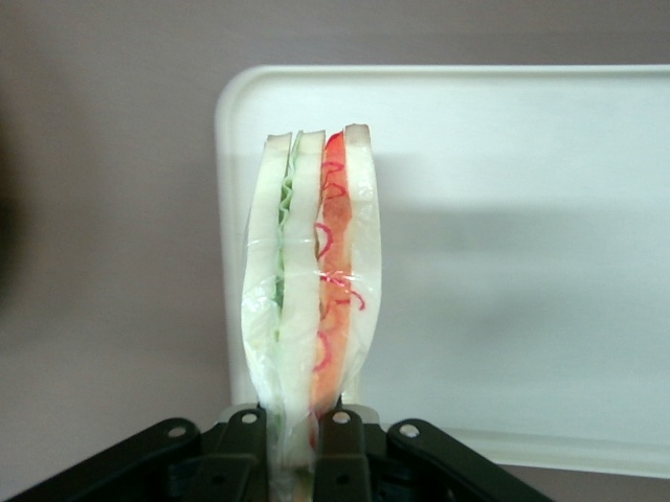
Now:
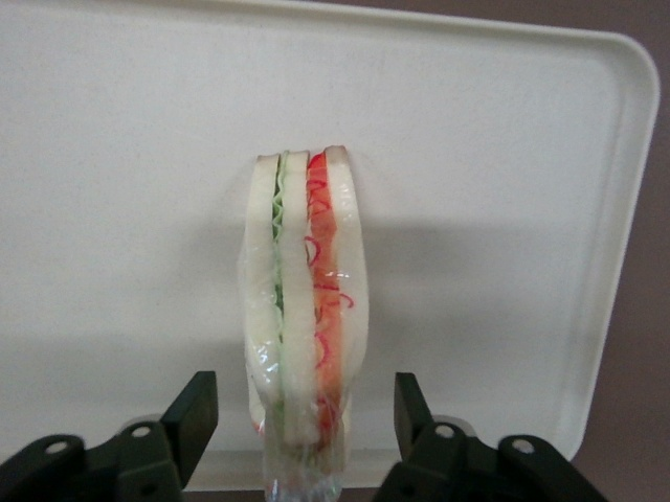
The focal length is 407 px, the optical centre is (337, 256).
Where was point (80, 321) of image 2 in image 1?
hidden
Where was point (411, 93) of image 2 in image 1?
[637, 132]
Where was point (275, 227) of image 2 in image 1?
moved
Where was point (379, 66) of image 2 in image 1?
[608, 111]
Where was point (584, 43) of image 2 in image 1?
out of view
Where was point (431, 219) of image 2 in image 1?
[645, 240]
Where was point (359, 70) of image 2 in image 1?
[589, 116]
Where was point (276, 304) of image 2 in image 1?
moved
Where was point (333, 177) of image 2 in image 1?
moved
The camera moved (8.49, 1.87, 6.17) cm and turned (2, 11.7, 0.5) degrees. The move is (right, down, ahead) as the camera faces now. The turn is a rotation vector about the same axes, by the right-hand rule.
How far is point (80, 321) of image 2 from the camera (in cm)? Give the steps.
Match in image 1: hidden, so can't triangulate
Depth by eye ≈ 21.6 cm
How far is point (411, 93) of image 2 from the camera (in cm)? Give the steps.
Match in image 1: (637, 132)
Lens distortion: small
With the camera's turn undone = (637, 132) rotated by (-2, -11.7, -0.5) degrees = (521, 159)
Shift in x = 521 - 411 = 110 px
Pixels from centre = 521 - 337 = 184 px
Depth = (focal length · move right - pixels from centre · move ahead) / shift = (407 · 8.49 - 184 · 6.17) / 110 = (3455.43 - 1135.28) / 110 = 2320.15 / 110 = 21.1 cm
